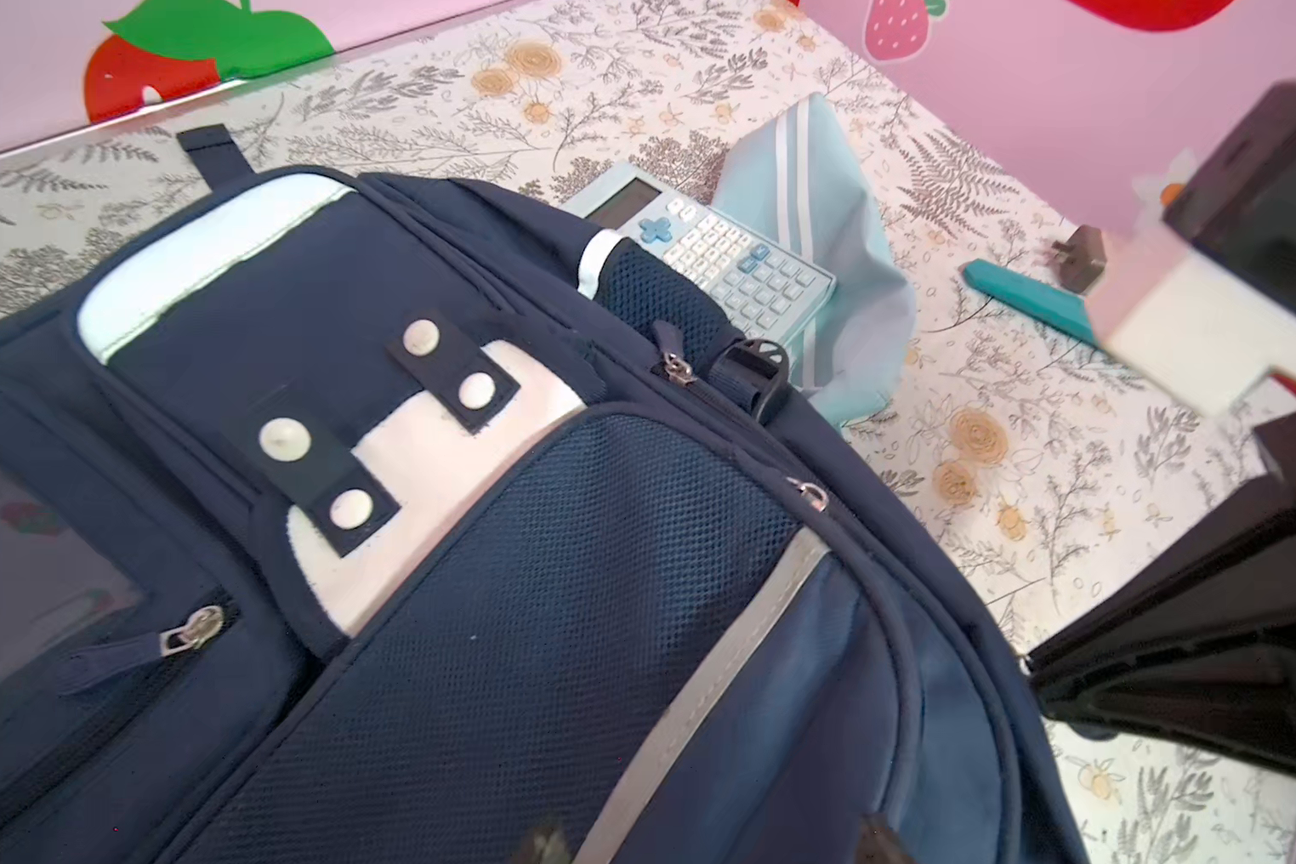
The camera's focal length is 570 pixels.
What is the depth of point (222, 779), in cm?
17.0
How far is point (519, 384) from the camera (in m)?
0.220
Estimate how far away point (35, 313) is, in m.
0.207
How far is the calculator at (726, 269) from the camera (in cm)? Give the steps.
Real size ~ 16.2 cm
Edge pixels: (583, 189), (811, 317)
Size in pixels = sqrt((811 - 583)**2 + (317 - 189)**2) = 261 px
Depth = focal length * real size / size in pixels = 570 * 16.2 / 261 = 35.4 cm
